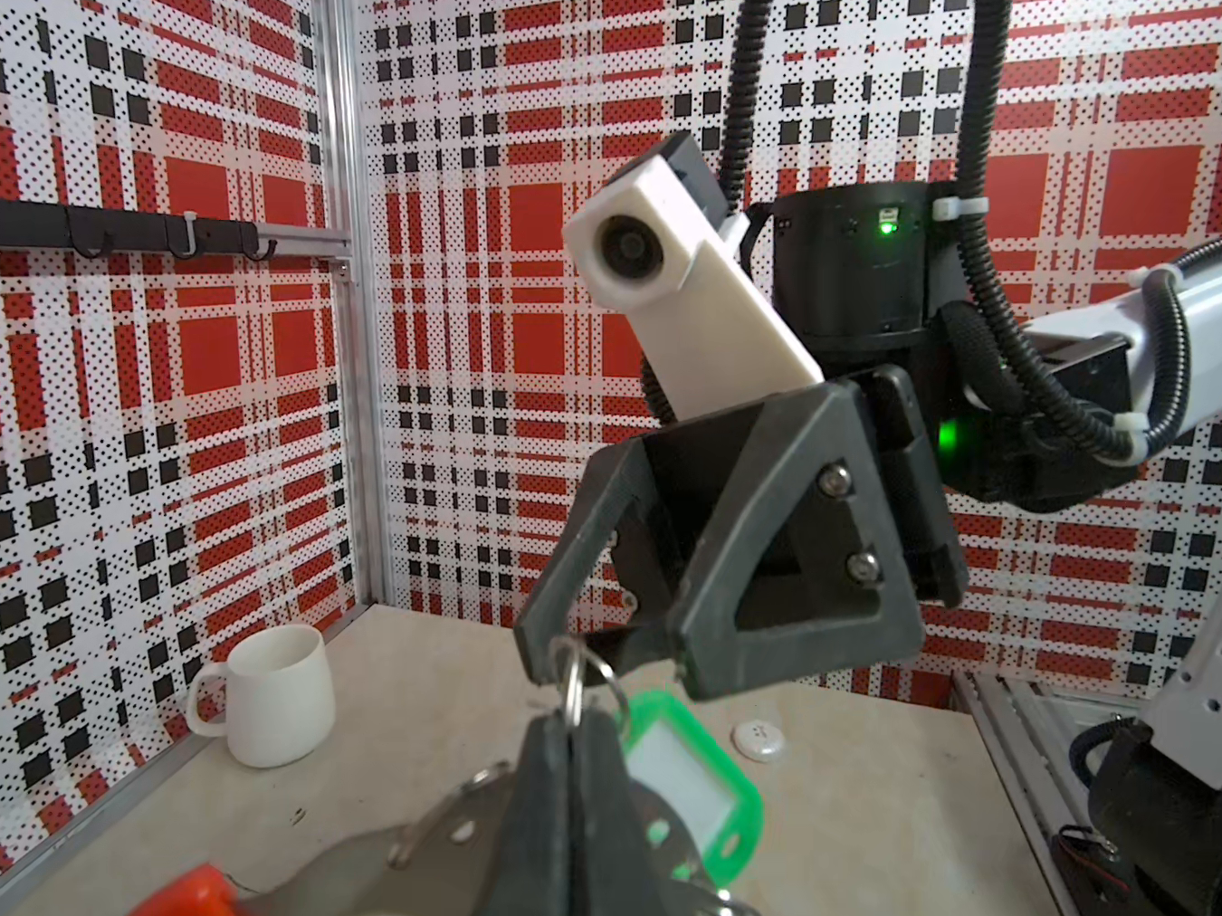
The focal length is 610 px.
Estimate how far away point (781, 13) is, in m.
0.605
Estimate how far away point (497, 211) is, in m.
0.742
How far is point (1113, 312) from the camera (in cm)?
27.3
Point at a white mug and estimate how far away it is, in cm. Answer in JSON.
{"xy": [258, 689], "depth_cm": 53.7}
